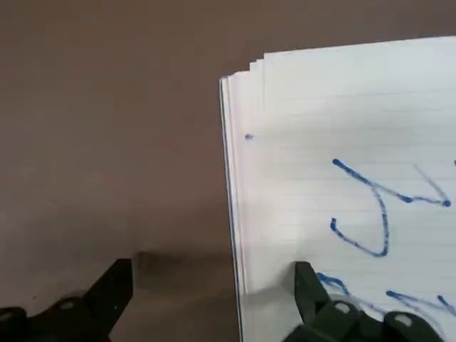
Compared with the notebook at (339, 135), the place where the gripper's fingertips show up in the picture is lower.
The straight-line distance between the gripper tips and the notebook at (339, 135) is 3.8 inches.
